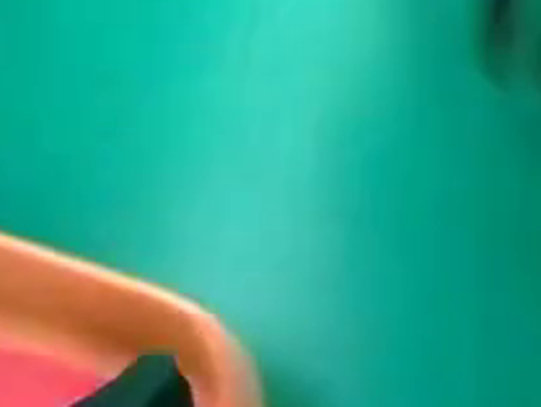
distance camera point 410,213
Answer in centimeters. Answer in JSON.
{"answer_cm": 31.2}
distance point 252,128 and point 410,213
Answer in centimeters. Answer in JSON.
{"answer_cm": 7.1}
Range to point 340,281? Answer in centimeters. Answer in JSON.
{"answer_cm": 30.6}
